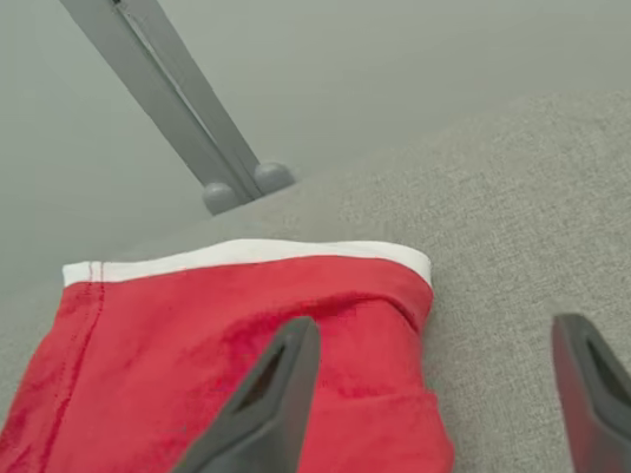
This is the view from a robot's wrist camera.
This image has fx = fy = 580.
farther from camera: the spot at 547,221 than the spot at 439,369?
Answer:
Yep.
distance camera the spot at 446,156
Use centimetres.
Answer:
33.6 centimeters.
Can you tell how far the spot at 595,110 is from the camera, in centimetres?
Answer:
31.0 centimeters.
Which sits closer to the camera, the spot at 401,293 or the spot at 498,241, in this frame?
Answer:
The spot at 401,293.
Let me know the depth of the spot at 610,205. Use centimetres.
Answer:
24.9 centimeters.
